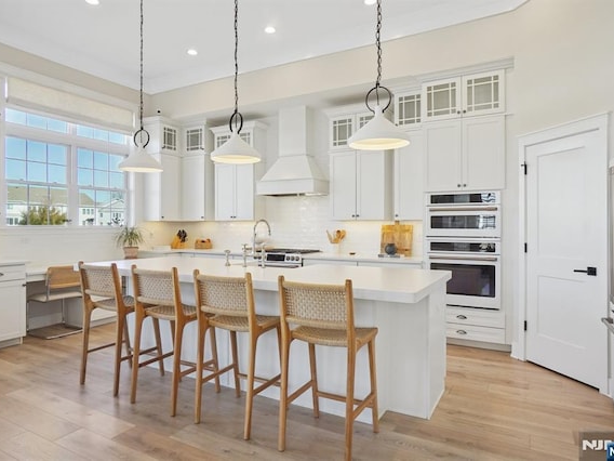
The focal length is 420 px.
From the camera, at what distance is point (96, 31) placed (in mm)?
4862

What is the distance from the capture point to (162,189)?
21.0ft

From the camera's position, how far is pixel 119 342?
10.5 ft

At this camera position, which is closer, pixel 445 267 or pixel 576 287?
pixel 576 287

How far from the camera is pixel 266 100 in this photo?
5.57 metres

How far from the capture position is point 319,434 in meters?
2.58

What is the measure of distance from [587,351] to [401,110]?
10.3ft

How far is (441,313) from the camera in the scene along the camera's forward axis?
3123 millimetres

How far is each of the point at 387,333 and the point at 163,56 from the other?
4819 mm

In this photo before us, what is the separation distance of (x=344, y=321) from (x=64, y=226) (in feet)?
15.7

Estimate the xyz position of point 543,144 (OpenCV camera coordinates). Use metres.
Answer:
(2.19, -0.80, 3.89)

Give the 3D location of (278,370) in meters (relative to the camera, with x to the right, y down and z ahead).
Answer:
(-0.21, 1.04, 3.10)

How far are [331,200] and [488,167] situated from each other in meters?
1.99

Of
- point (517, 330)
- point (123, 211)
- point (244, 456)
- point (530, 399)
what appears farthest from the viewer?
point (123, 211)

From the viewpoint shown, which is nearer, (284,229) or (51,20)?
(51,20)

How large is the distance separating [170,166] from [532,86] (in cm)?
500

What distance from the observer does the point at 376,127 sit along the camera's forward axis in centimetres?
278

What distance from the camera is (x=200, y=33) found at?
16.2 ft

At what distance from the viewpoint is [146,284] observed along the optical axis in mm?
3030

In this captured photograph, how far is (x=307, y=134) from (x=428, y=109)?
1705 millimetres

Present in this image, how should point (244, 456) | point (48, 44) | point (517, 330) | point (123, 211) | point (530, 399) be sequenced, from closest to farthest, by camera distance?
1. point (244, 456)
2. point (530, 399)
3. point (517, 330)
4. point (48, 44)
5. point (123, 211)

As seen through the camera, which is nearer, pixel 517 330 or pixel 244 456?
pixel 244 456

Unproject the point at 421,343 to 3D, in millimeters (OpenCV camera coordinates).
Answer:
(758, 751, 2778)
